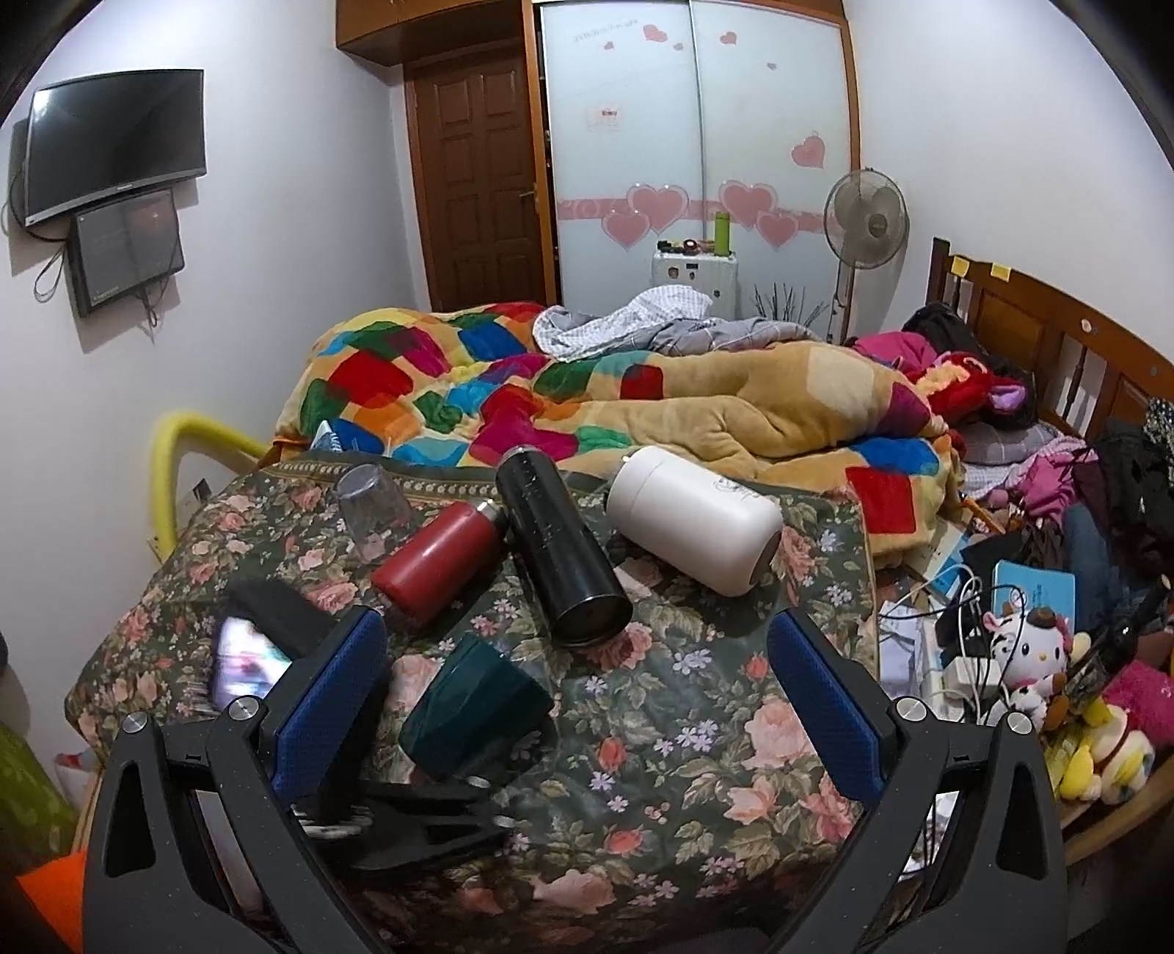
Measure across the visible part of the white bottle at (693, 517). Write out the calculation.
Real span ≈ 7.9 cm
Opposite edges: (670, 564), (716, 473)
Span in pixels = sqrt((716 - 670)^2 + (564 - 473)^2) = 102 px
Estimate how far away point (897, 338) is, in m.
1.073
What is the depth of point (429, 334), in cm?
98.3
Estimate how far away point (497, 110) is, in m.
1.978
